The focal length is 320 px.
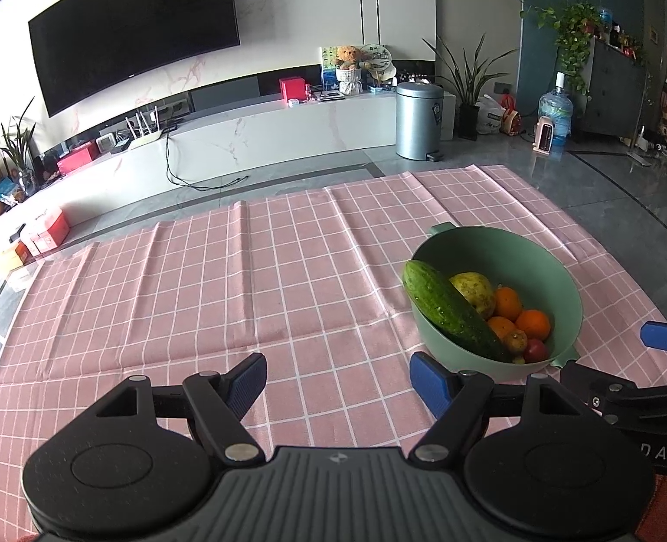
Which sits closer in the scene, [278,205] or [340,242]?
[340,242]

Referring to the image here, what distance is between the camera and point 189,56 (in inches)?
49.50

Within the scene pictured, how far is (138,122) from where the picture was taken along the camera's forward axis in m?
1.437

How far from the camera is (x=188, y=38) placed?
1.187 m

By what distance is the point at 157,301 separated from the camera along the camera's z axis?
41.8 cm

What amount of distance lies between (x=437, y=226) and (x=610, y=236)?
1352 millimetres

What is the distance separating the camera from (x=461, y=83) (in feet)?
5.359

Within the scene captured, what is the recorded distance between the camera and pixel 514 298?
1.076 ft

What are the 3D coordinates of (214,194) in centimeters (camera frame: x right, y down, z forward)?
(-57.9, -37.7, 148.0)

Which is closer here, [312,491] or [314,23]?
[312,491]

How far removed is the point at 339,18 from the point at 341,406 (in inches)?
74.27

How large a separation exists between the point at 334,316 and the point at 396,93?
4.819 feet

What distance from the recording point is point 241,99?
1.624m

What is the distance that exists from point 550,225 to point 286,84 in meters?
1.550

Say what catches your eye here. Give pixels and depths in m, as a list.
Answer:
- pink checked tablecloth [258,287]: 0.422 m

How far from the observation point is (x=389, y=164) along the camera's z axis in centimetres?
157.7

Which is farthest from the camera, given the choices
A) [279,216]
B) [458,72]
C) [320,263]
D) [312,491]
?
[458,72]

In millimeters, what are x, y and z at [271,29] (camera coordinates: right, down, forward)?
(-334, -1298, 1358)
